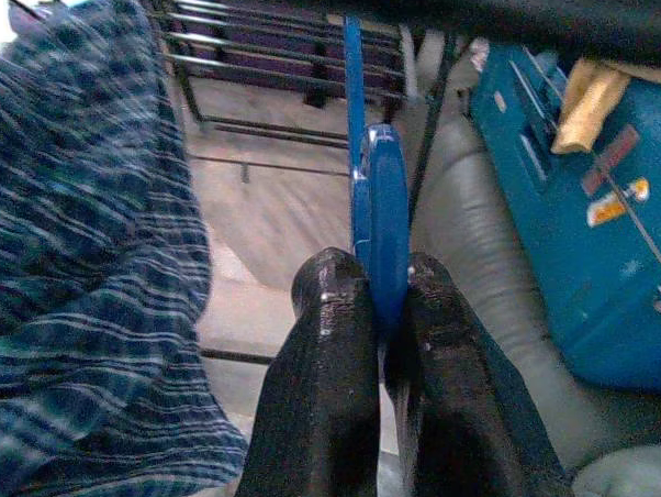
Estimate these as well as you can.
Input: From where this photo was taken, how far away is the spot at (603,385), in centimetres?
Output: 44.2 centimetres
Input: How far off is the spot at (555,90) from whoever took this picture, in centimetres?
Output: 50.7 centimetres
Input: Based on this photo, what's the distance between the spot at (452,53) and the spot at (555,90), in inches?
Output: 5.7 inches
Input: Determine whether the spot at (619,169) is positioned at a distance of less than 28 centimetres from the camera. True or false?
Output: false
